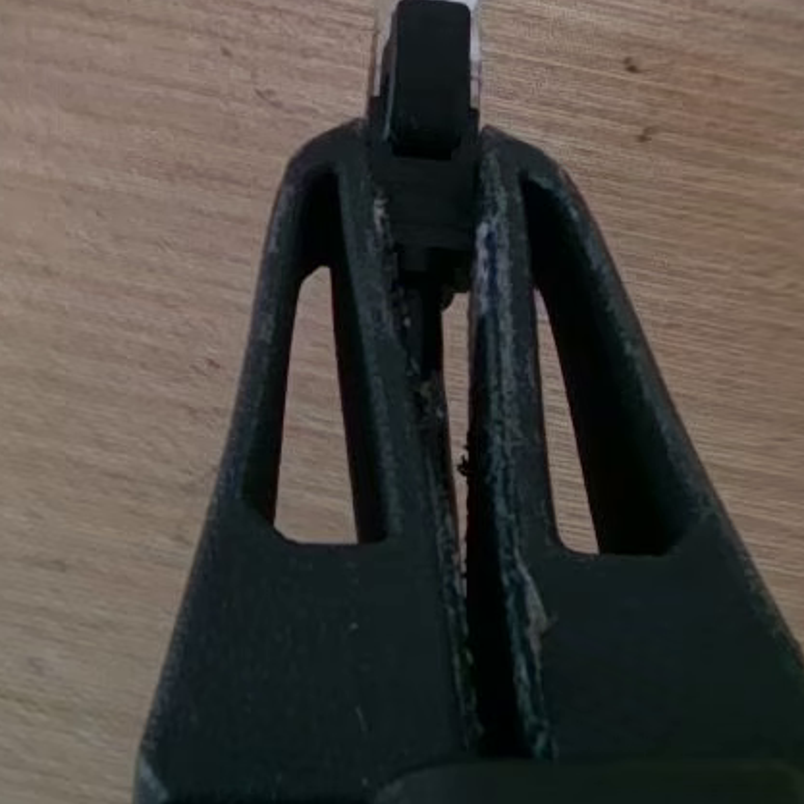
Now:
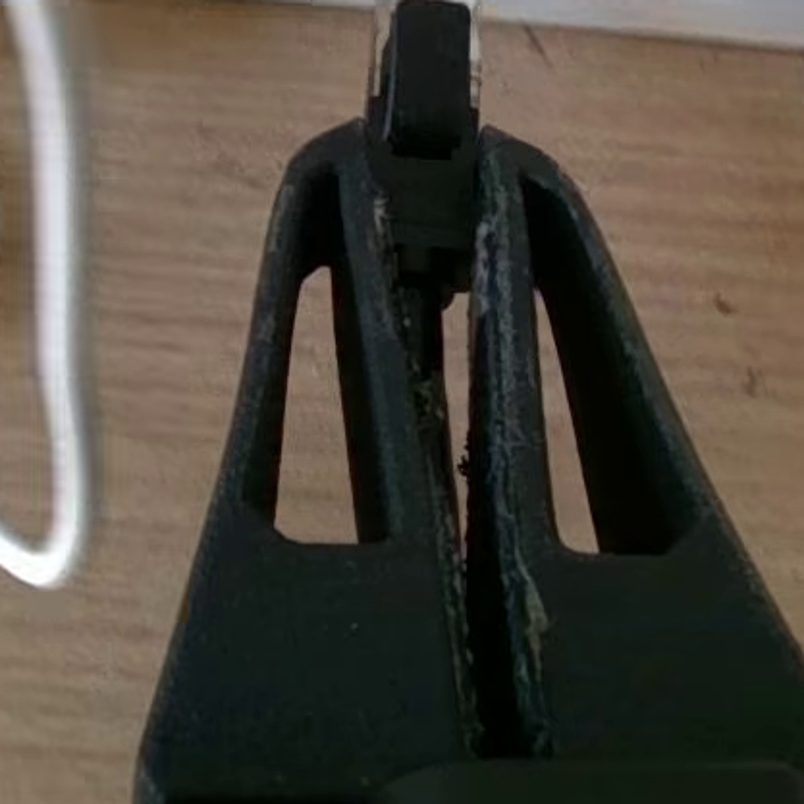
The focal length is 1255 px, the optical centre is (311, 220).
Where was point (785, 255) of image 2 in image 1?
[697, 28]
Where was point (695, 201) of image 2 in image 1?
out of view
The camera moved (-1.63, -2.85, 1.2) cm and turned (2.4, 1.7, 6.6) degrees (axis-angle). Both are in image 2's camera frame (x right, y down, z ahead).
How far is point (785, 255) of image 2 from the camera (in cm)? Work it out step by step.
Match in image 1: (697, 28)
Lens distortion: small
Corrected for the turn = (697, 28) rotated by (-2.4, -1.7, -6.6) degrees = (633, 43)
Disparity in y = 43 - 255 = -212 px
Pixels from centre = 43 - 220 = -177 px
Depth = (focal length * move down - pixels from centre * move ahead) / disparity = (1255 * (-2.85) - (-177) * 1.2) / (-212) = (-3576.75 - (-212.4)) / (-212) = -3364.35 / (-212) = 15.9 cm
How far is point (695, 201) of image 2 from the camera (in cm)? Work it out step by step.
Match in image 1: out of view, so can't triangulate
Depth ≈ 16.1 cm
